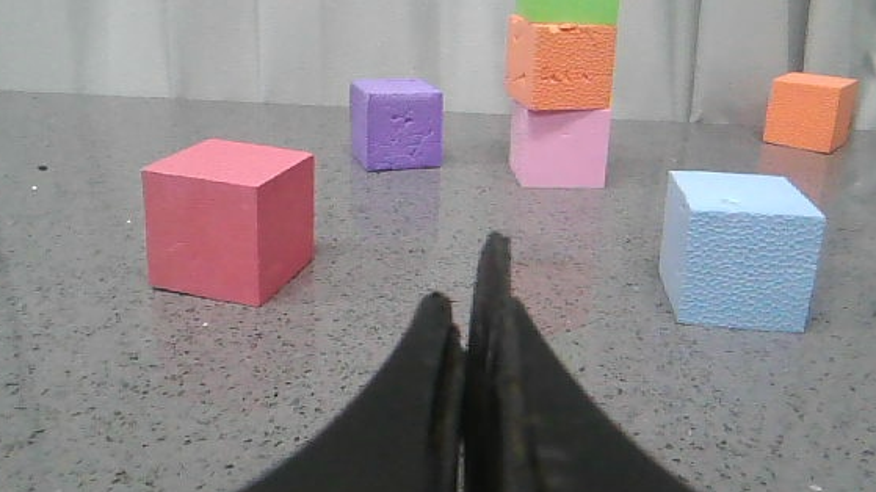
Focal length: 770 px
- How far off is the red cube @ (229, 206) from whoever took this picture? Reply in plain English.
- It's roughly 0.354 meters from the lens.
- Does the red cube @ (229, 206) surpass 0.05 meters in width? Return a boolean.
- True
